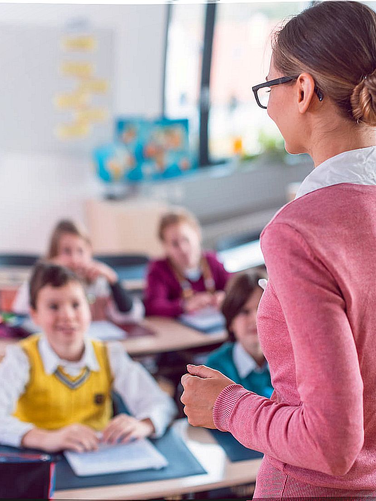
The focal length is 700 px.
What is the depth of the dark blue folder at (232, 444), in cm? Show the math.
Endpoints: (210, 429), (257, 459)
Real span: about 15.2 cm
Span in the image = sqrt((257 - 210)^2 + (459 - 429)^2) = 56 px
Distance = focal length * real span / span in the image = 700 * 15.2 / 56 = 190.0 cm
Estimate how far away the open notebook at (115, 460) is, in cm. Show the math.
Endpoints: (68, 462), (160, 452)
Real span: about 24.0 cm
Span in the image = sqrt((160 - 68)^2 + (462 - 452)^2) = 93 px
Distance = focal length * real span / span in the image = 700 * 24.0 / 93 = 180.6 cm
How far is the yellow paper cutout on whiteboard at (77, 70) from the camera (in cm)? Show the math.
Endpoints: (62, 69), (93, 69)
Real span: about 25.7 cm
Span in the image = 93 - 62 = 31 px
Distance = focal length * real span / span in the image = 700 * 25.7 / 31 = 580.3 cm
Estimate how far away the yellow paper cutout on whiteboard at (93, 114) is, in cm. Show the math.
Endpoints: (75, 116), (107, 114)
Real span: about 27.4 cm
Span in the image = sqrt((107 - 75)^2 + (116 - 114)^2) = 32 px
Distance = focal length * real span / span in the image = 700 * 27.4 / 32 = 599.4 cm
